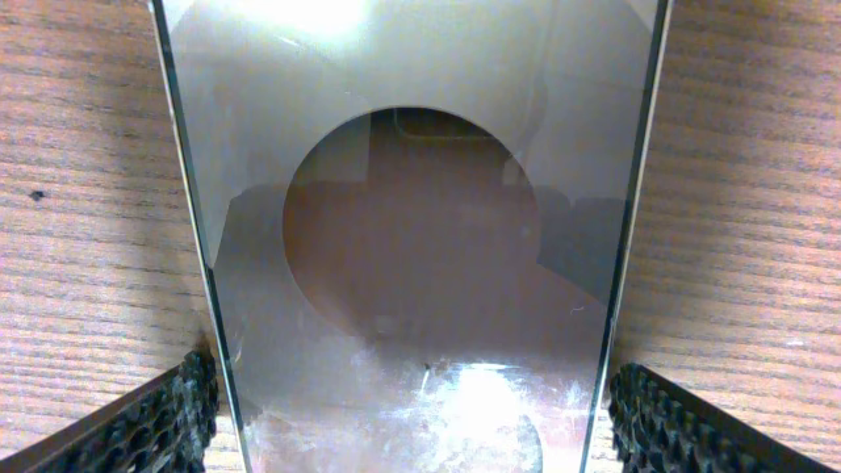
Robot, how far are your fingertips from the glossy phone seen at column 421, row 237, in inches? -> 1.4 in
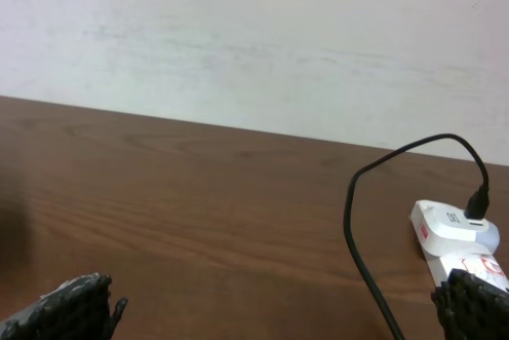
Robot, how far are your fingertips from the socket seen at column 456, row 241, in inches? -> 11.3 in
